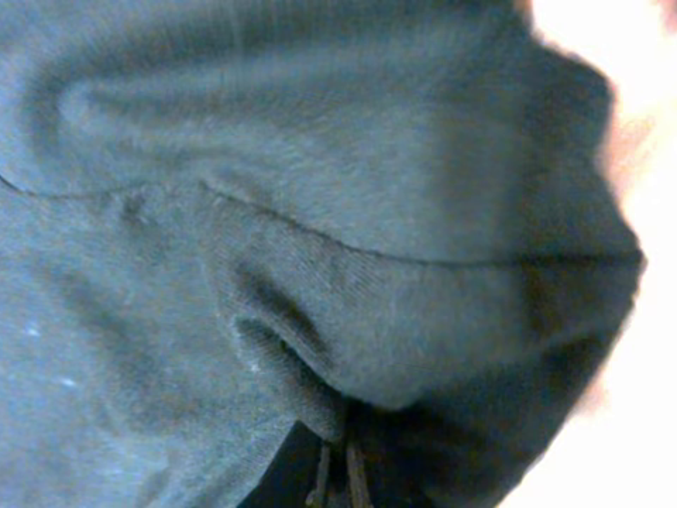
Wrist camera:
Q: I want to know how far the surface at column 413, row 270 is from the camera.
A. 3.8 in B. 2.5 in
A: A. 3.8 in
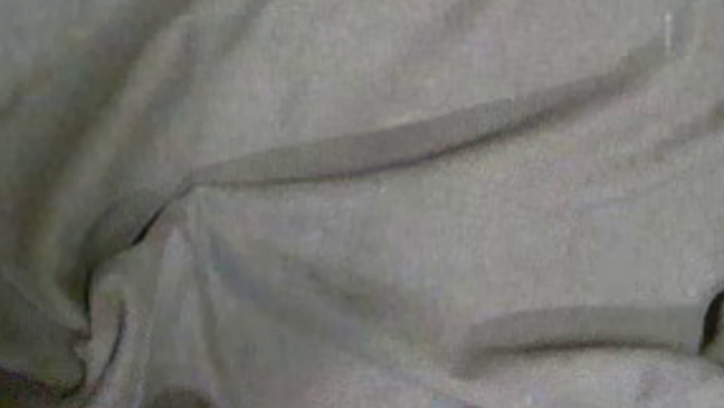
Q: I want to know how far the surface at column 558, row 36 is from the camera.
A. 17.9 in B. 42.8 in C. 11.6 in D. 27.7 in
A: C. 11.6 in
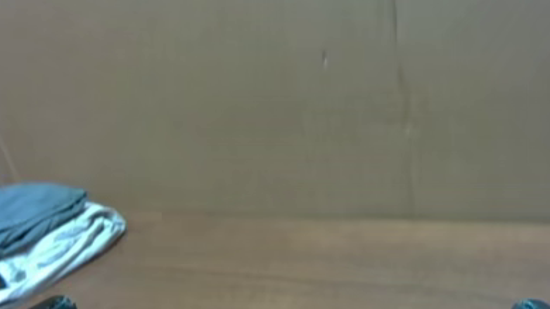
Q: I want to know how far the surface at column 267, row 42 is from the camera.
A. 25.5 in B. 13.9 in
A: A. 25.5 in
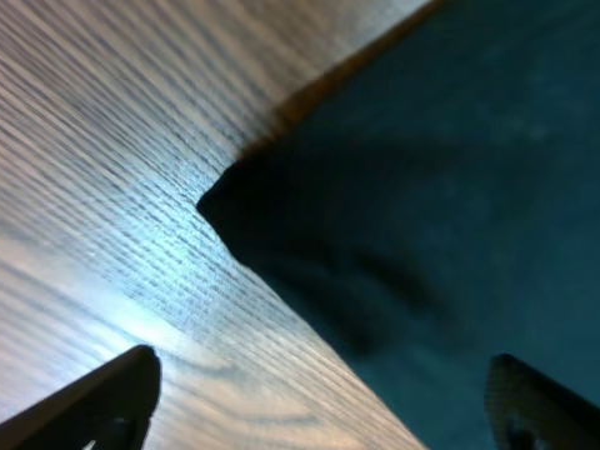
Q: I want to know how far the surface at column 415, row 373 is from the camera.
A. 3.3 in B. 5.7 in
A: B. 5.7 in
